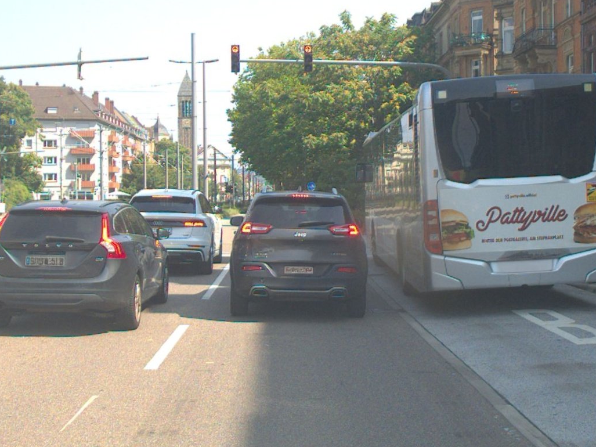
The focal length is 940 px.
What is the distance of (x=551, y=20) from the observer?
46.3 meters

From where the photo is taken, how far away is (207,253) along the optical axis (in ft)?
60.9

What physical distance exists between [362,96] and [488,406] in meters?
61.5

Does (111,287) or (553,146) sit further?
(553,146)

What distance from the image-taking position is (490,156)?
1212cm

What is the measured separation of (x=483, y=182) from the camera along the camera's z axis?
477 inches

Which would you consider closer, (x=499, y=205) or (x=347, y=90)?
(x=499, y=205)

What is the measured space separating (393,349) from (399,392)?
2.29m

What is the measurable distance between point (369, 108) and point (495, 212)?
185ft

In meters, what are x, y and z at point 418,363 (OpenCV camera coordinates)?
(1.16, 1.29, 9.08)

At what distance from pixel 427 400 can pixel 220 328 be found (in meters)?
4.39

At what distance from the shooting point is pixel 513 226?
1216 centimetres

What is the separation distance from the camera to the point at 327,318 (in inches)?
484

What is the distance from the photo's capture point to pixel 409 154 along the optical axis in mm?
13714

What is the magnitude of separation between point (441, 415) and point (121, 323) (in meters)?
5.24

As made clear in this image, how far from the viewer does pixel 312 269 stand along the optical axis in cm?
1195

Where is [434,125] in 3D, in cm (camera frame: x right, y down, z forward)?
(178, -121, 1214)

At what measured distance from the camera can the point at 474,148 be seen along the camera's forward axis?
12.3 m

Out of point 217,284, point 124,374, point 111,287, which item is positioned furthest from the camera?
point 217,284

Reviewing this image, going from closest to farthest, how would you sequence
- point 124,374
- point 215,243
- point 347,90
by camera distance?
point 124,374
point 215,243
point 347,90

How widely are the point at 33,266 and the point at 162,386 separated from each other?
130 inches

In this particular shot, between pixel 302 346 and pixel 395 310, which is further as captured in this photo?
pixel 395 310

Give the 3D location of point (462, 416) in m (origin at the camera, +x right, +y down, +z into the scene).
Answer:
(1.20, 1.35, 6.88)
